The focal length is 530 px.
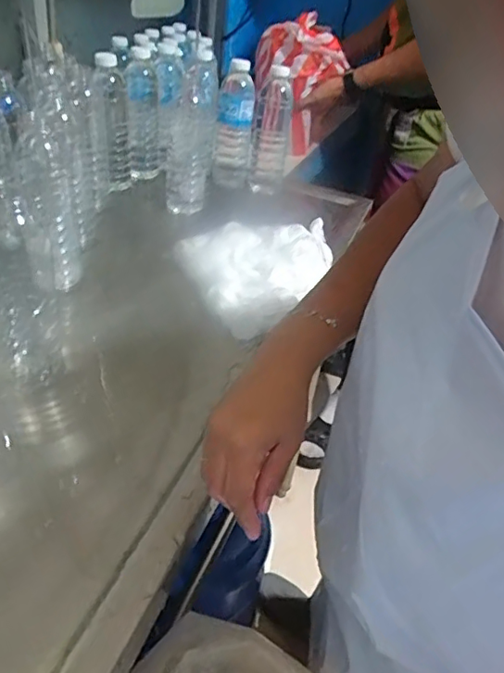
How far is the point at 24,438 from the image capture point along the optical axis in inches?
19.46

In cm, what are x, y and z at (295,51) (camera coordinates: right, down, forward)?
(9.1, -60.4, 111.8)

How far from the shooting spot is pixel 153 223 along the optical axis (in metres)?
0.872

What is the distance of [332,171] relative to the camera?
1.444 metres

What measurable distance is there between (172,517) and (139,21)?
1175 millimetres

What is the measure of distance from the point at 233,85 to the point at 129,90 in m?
0.168

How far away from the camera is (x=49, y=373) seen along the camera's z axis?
55.3cm

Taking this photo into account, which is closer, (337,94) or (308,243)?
(308,243)

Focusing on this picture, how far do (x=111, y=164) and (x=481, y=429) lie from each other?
784 mm

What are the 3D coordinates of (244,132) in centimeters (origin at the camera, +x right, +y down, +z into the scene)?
(-1.4, -35.5, 91.6)

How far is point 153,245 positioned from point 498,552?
71.7cm

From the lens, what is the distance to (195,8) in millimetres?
1396

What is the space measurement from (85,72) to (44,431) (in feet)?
1.708

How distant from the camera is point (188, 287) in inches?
27.19

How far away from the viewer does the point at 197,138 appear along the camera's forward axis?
0.872 meters

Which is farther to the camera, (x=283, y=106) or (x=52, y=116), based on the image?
(x=283, y=106)

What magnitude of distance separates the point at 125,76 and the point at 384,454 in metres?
0.770

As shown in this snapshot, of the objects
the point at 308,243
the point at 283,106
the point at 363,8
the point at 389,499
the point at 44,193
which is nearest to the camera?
the point at 389,499

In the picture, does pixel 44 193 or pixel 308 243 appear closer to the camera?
pixel 44 193

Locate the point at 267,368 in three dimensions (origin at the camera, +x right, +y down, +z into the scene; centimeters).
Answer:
(1.2, 2.5, 40.8)

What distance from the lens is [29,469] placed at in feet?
1.543

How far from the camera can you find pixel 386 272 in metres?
0.360

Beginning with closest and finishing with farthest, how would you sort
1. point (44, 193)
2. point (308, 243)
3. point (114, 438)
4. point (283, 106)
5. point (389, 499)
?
point (389, 499)
point (114, 438)
point (44, 193)
point (308, 243)
point (283, 106)
